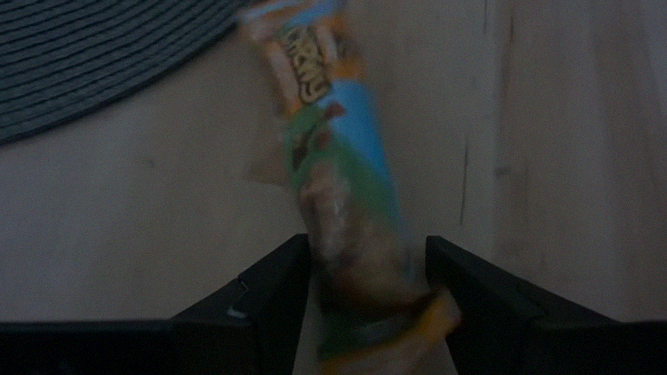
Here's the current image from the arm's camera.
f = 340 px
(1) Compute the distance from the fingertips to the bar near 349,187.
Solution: 0.026 m.
